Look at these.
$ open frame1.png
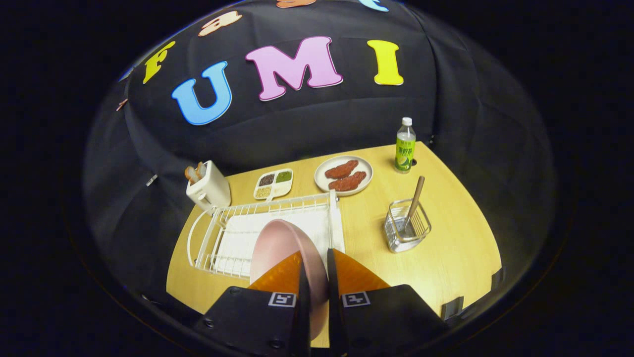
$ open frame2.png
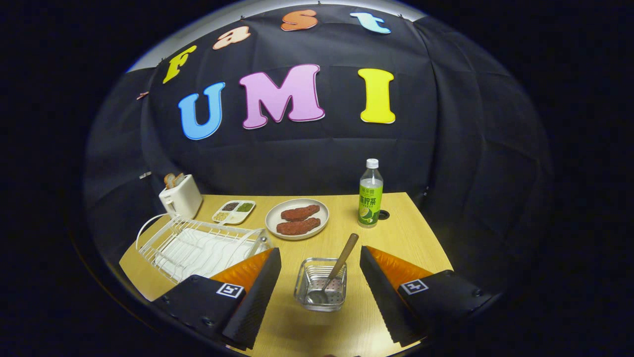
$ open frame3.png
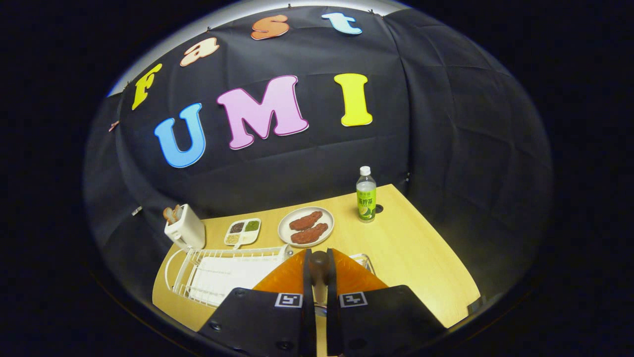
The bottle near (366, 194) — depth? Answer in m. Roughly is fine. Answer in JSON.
{"value_m": 0.46}
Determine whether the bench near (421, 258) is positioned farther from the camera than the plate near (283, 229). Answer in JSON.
{"value": false}
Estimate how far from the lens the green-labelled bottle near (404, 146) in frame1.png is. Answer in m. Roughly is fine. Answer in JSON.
{"value_m": 0.43}
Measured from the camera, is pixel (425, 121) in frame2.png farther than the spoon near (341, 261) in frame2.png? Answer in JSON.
{"value": true}
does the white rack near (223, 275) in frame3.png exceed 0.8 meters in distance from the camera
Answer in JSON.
{"value": false}
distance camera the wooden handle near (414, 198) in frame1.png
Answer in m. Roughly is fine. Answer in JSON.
{"value_m": 0.30}
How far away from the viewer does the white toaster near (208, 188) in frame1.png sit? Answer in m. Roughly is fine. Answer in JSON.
{"value_m": 0.45}
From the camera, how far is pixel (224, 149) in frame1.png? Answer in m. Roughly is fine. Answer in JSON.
{"value_m": 0.65}
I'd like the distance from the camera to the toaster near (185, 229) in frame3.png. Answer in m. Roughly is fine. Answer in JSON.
{"value_m": 0.42}
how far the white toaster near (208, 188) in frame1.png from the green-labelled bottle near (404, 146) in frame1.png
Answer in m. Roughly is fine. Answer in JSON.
{"value_m": 0.64}
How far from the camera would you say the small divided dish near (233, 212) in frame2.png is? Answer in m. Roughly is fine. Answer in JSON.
{"value_m": 0.54}
